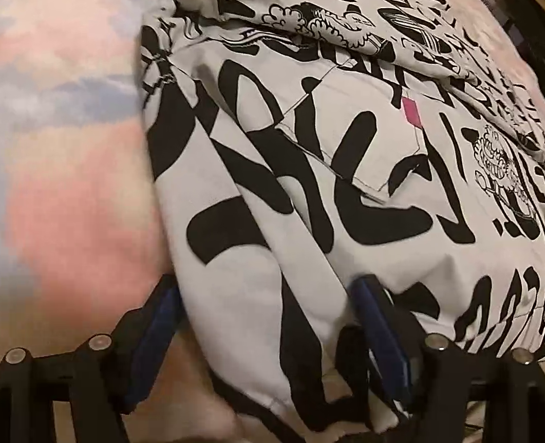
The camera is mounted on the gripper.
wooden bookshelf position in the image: no wooden bookshelf in this image
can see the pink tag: yes
